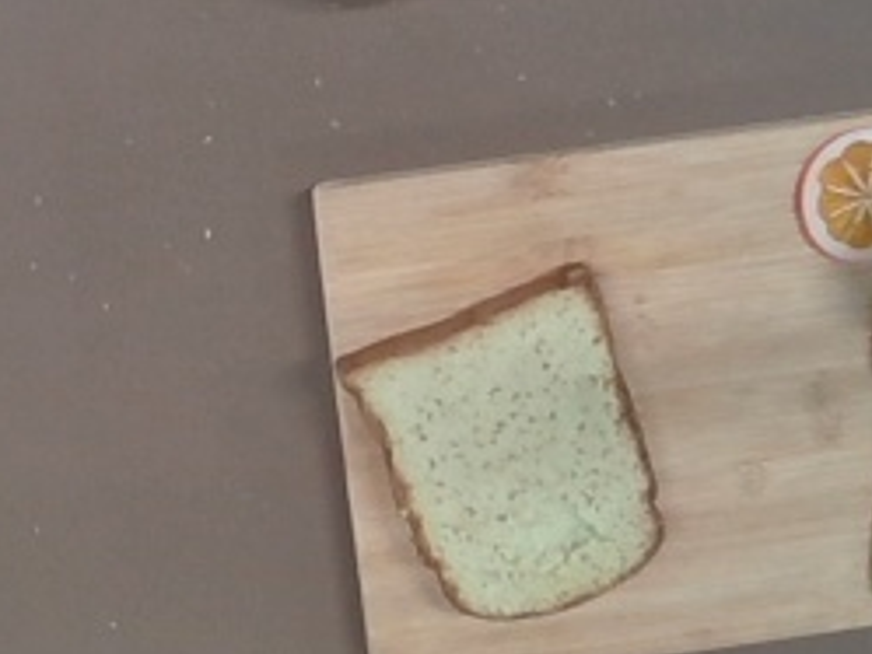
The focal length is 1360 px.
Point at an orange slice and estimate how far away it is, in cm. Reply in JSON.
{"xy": [870, 183], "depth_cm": 57.1}
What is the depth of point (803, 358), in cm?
59.0
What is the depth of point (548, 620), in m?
0.617
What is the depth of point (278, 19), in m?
0.572
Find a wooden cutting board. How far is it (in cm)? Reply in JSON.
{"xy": [751, 361], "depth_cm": 59.1}
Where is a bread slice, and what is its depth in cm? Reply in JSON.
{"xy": [502, 421], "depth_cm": 58.2}
